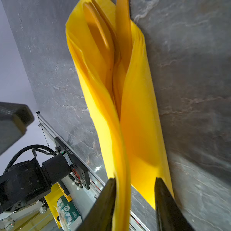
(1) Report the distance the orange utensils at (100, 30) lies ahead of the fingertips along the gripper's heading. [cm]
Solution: The orange utensils at (100, 30): 5.4 centimeters.
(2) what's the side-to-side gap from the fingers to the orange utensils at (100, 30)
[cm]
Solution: 2.5 centimeters left to line up with the orange utensils at (100, 30).
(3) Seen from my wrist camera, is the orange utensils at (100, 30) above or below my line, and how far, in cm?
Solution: 9.5 centimeters up relative to the gripper axis.
